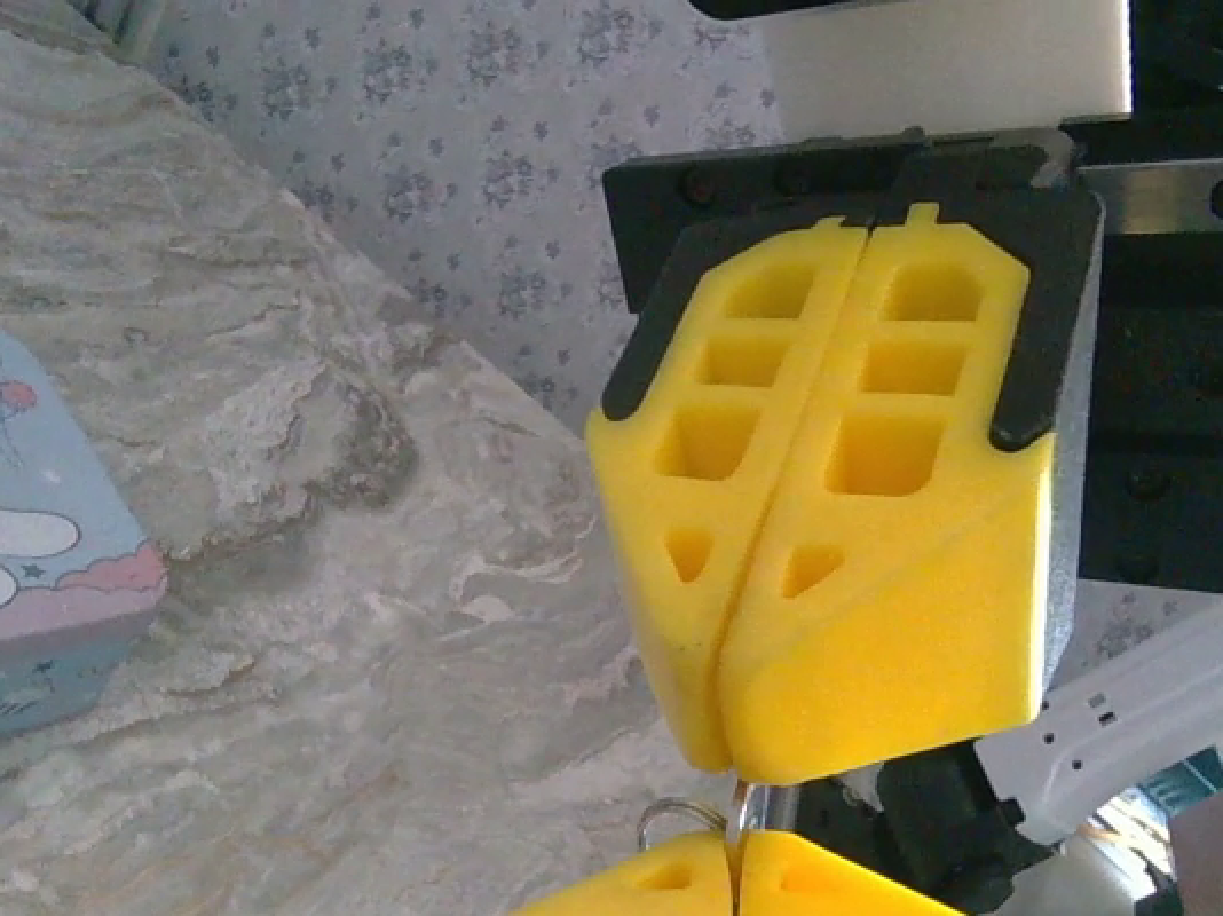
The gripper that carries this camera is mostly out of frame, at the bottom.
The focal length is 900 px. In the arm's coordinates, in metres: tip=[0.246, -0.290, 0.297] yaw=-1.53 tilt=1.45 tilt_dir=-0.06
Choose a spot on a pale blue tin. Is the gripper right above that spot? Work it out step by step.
Pale blue tin: at (46, 575)
Going straight down, the gripper lands at: (733, 889)
Error right in the image ≈ -0.119 m
Error up in the image ≈ 0.169 m
Image right, in the arm's axes = (cos(yaw), sin(yaw)) = (cos(-1.53), sin(-1.53)) = (0.041, -0.999)
Image up, in the arm's axes = (-sin(yaw), cos(yaw)) = (0.999, 0.041)
Move = error right × image right + error up × image up = -0.119 × (0.041, -0.999) + 0.169 × (0.999, 0.041) = (0.164, 0.126) m
New position = tip + move = (0.246, -0.290) + (0.164, 0.126) = (0.410, -0.164) m
Distance to move = √(0.164² + 0.126²) = 0.207 m
Lined up (within 0.02 m)? 0.207 ≥ 0.02, so no
